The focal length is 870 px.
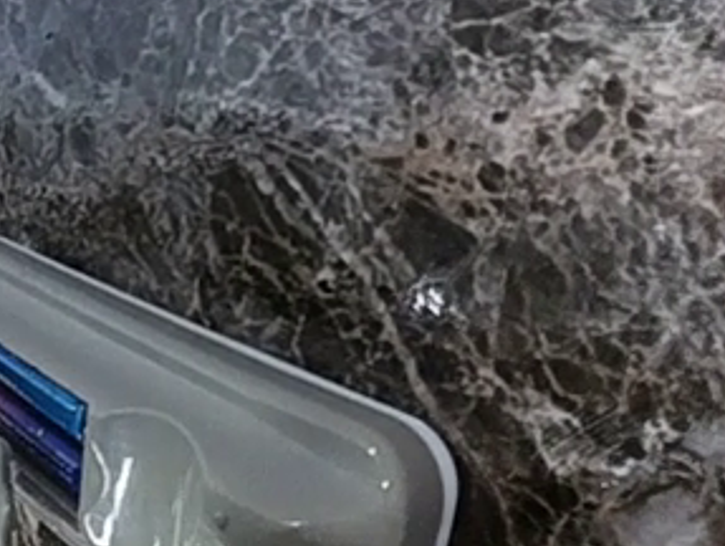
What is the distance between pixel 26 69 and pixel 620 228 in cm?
14.6

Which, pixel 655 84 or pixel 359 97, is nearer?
pixel 655 84

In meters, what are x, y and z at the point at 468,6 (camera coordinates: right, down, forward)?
(0.014, -0.034, 0.108)

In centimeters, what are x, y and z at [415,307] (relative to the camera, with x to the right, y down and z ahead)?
(0.7, 0.5, 11.7)

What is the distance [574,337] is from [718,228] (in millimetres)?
22

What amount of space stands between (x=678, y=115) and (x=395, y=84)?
0.04m

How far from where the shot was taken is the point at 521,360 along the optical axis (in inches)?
4.19

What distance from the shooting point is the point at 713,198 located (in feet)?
0.29

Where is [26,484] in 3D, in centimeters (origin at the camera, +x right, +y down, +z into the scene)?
(-6.1, 4.0, 15.0)

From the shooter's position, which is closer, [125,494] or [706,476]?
[706,476]

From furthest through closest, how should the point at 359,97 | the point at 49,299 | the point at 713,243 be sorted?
the point at 49,299 > the point at 359,97 > the point at 713,243

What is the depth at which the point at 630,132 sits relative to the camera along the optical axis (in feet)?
0.31

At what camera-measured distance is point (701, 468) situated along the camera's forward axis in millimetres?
91

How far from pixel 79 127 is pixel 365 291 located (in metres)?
0.08

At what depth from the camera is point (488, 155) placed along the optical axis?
10.8 cm

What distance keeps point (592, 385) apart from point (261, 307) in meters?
0.06

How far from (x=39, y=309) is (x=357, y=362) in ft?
0.20

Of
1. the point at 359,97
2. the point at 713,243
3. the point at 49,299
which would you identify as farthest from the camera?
the point at 49,299

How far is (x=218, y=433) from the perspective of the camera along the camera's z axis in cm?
11.7

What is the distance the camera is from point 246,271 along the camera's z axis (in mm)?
139

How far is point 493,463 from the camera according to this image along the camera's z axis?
10.9 centimetres

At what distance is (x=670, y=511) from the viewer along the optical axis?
9.3cm
